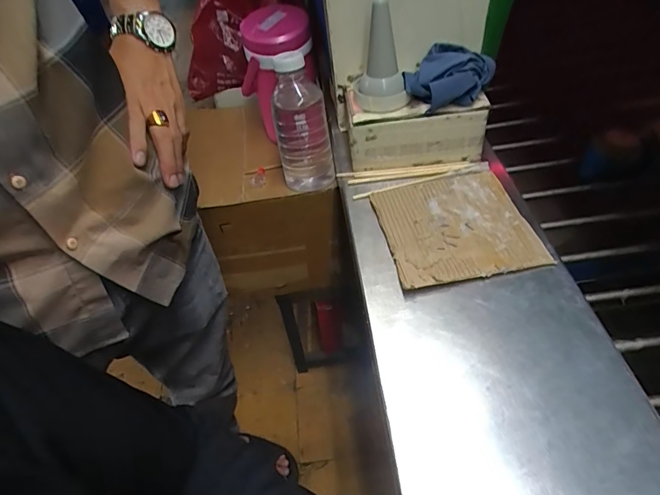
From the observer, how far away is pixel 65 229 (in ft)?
1.313

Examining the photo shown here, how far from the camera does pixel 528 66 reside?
2.661ft

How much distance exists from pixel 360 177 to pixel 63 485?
54.7 cm

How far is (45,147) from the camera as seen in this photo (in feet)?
1.203

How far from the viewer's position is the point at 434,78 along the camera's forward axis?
591mm

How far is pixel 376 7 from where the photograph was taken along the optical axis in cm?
56.6

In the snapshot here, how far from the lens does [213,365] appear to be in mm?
738

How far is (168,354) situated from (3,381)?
19.64 inches

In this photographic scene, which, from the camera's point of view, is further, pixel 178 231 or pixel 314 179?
pixel 314 179

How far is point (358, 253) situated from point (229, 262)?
0.432m

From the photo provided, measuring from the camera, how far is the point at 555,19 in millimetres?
786

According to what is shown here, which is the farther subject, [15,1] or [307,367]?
[307,367]

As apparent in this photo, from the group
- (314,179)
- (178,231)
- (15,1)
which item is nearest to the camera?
(15,1)

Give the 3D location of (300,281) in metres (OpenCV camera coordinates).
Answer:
(-0.066, 0.075, 0.963)

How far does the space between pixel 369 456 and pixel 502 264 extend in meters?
0.884

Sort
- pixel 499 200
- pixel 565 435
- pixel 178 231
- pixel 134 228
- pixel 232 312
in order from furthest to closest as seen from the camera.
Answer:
pixel 232 312, pixel 499 200, pixel 178 231, pixel 134 228, pixel 565 435

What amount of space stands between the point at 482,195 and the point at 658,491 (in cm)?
36.8

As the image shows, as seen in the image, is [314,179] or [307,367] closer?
[314,179]

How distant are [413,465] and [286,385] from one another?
100.4 cm

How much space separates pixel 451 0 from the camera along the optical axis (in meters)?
0.620

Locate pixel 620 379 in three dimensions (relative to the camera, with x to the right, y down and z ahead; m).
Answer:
(0.273, 0.124, 0.406)

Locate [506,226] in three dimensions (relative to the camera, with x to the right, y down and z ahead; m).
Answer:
(0.224, -0.027, 0.549)

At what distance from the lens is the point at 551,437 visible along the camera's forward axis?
0.377 m
